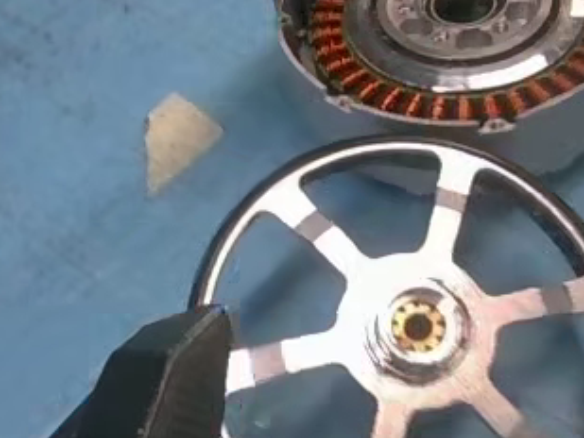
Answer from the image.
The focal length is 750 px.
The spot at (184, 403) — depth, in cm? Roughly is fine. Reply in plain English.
The z-distance from the camera to the spot at (184, 403) is 8 centimetres.
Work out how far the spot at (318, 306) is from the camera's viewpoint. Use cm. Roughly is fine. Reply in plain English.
From the lens, the spot at (318, 306) is about 17 centimetres away.
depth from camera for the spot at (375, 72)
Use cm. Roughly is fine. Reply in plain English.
The camera is separated from the spot at (375, 72) by 18 centimetres.
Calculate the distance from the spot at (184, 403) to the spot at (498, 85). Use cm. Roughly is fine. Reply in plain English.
The vector from the spot at (184, 403) to the spot at (498, 85) has a length of 12 centimetres.
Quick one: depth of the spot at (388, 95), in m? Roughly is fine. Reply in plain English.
The spot at (388, 95) appears at a camera distance of 0.17 metres.
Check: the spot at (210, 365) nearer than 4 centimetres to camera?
no
